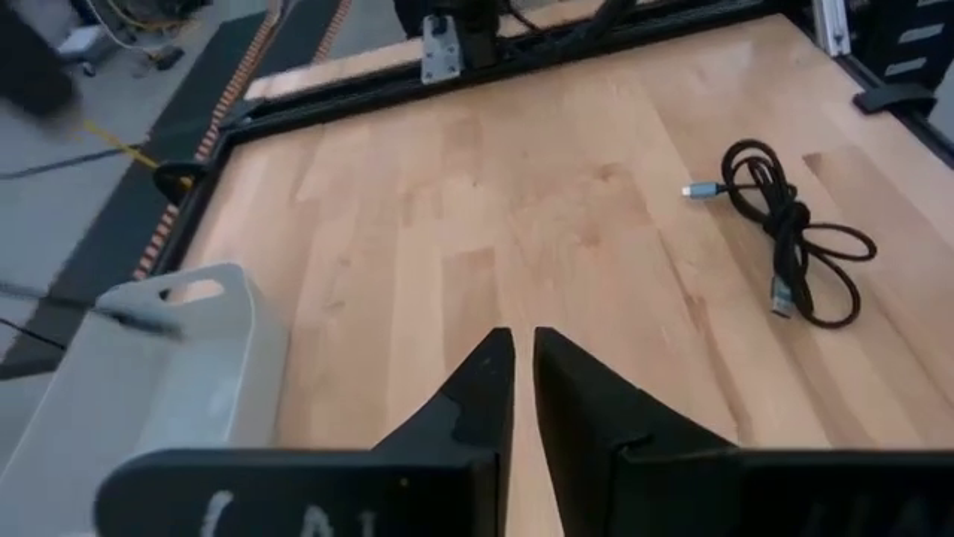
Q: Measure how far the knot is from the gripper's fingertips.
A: Around 32.8 cm.
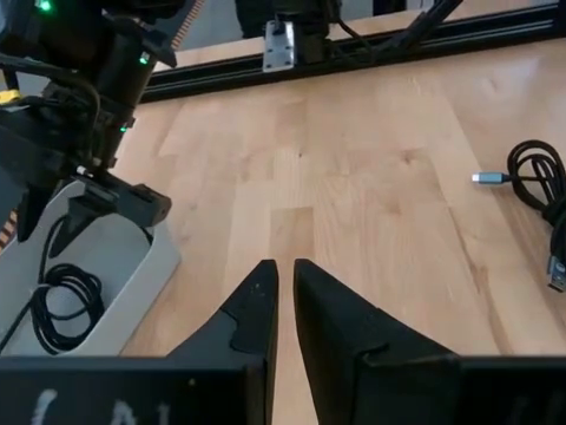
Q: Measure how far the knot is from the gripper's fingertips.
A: Around 34.8 cm.
